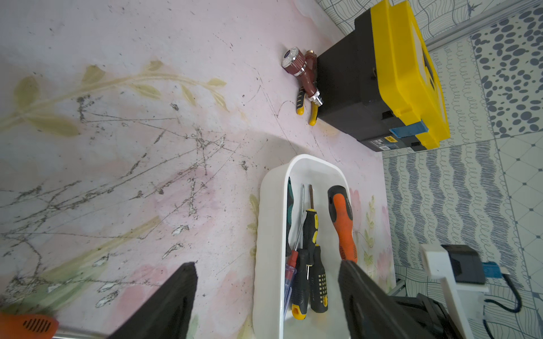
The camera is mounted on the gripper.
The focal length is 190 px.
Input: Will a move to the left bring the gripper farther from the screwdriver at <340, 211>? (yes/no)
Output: Yes
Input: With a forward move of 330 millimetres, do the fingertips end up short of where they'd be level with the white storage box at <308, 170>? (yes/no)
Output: No
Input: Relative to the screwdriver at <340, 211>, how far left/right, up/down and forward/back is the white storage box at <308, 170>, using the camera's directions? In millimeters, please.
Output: 33 to the left, 53 up and 55 forward
